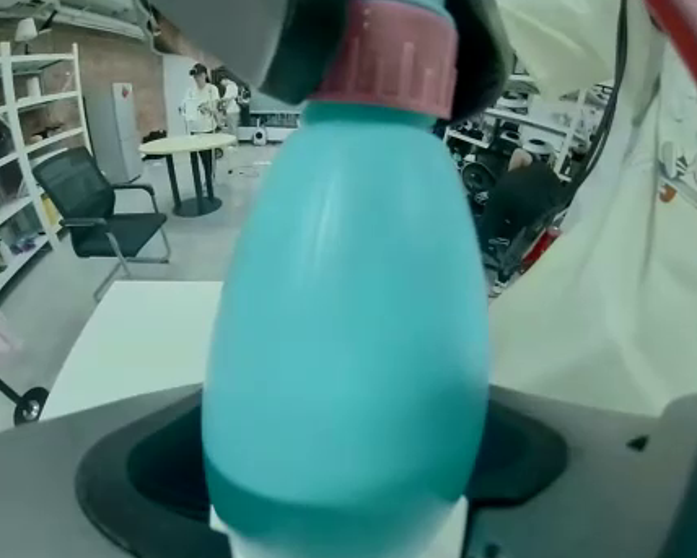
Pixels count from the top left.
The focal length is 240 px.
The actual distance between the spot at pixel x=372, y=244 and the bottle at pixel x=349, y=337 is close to two centimetres.
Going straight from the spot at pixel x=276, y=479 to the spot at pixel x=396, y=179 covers eight centimetres.
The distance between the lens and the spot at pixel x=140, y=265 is one hundred sixty-nine centimetres.
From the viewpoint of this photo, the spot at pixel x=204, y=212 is two hundred forty-four centimetres away.
